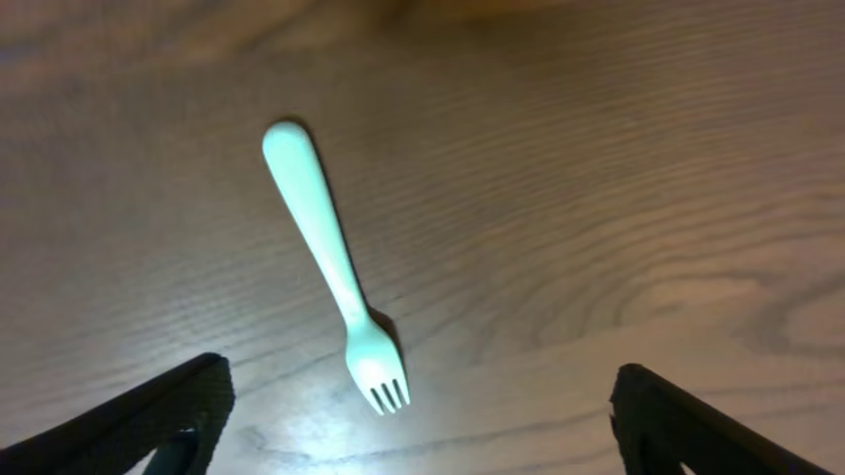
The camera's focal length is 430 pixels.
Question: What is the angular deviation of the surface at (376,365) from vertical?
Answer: 87 deg

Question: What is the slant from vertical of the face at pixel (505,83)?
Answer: 90 deg

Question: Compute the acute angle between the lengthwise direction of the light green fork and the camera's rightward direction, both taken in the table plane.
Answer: 71 deg

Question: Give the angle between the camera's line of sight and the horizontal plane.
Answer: 76 deg

